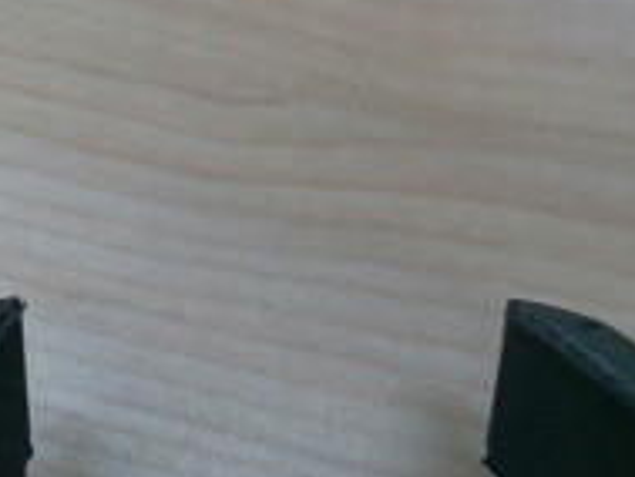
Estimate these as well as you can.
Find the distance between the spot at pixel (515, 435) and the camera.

I'd say 95 mm.

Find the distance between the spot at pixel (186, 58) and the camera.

I'd say 149 mm.

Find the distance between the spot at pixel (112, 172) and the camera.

I'd say 133 mm.

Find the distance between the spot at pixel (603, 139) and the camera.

I'd say 149 mm.

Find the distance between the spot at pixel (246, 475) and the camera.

I'd say 108 mm.

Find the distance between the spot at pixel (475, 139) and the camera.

I'd say 146 mm.

